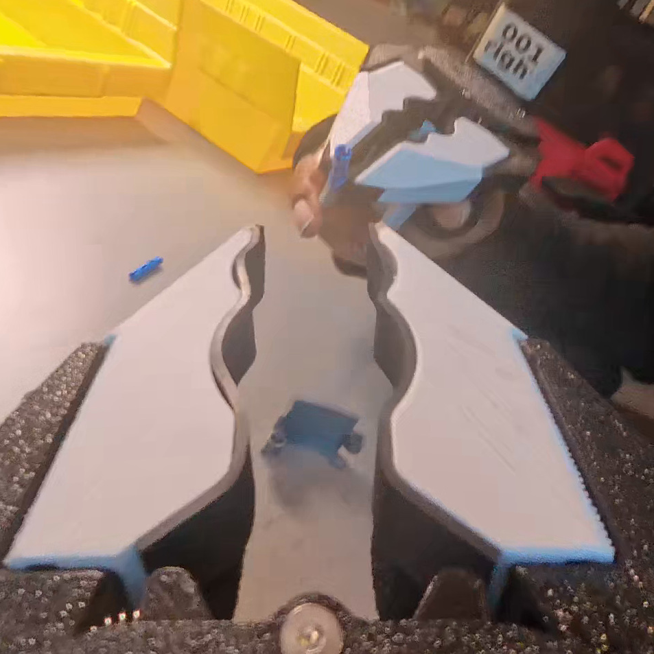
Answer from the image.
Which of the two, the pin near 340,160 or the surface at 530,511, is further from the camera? the pin near 340,160
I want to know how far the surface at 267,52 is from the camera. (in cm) 39.7 cm
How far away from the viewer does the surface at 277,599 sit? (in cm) 19.7 cm
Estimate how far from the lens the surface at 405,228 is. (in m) 0.266 m
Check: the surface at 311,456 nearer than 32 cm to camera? yes
